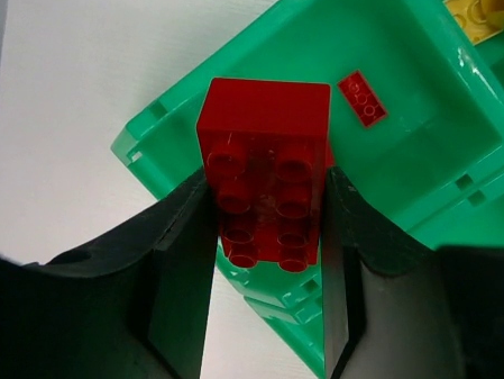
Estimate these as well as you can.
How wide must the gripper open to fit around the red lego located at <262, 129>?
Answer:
2.9 cm.
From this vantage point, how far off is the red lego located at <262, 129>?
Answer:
10.0 cm.
